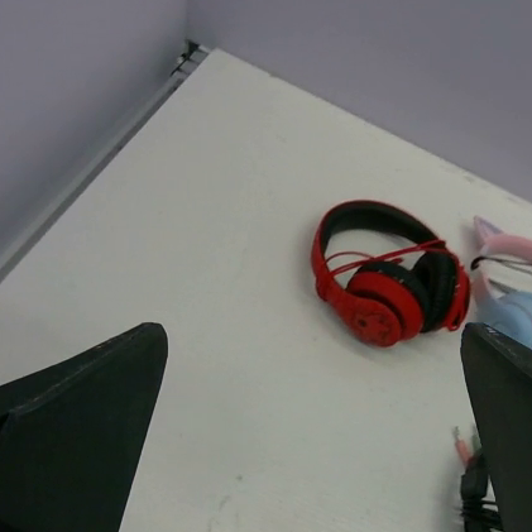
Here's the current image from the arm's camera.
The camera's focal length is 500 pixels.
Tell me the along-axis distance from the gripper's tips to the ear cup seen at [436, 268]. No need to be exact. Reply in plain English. Still 24 centimetres.
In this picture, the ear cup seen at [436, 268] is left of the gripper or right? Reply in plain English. Hmm, right.
